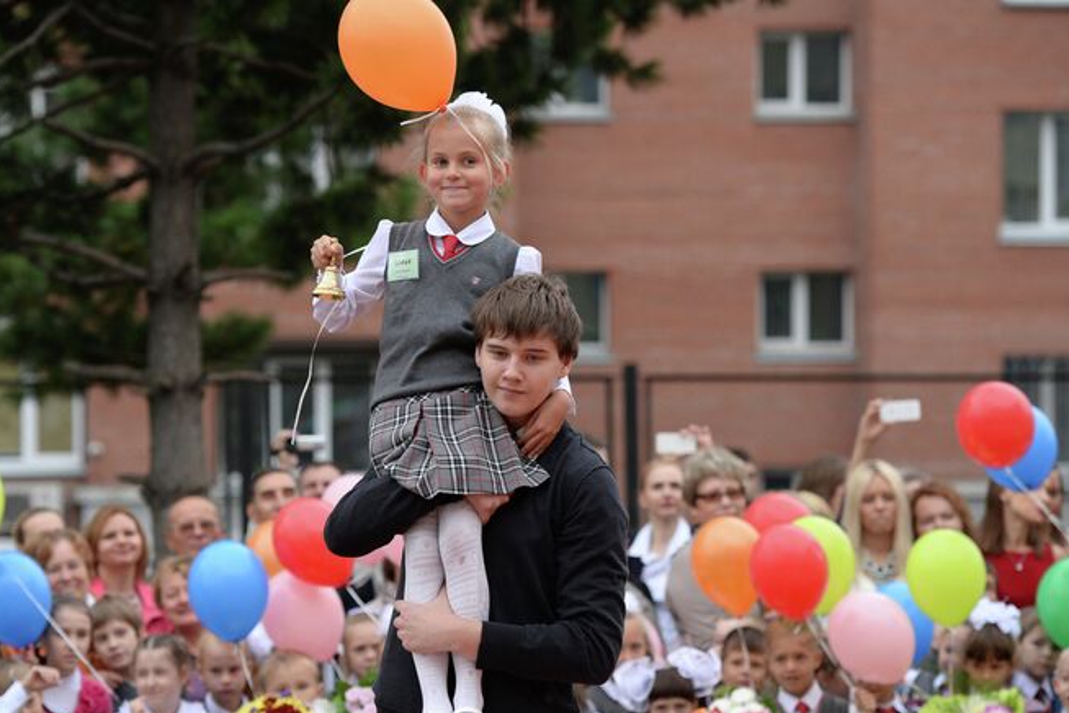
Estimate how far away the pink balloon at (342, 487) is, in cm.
1282.0
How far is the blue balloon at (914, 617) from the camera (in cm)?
1336.7
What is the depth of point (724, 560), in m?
12.945
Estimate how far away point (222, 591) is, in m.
12.430
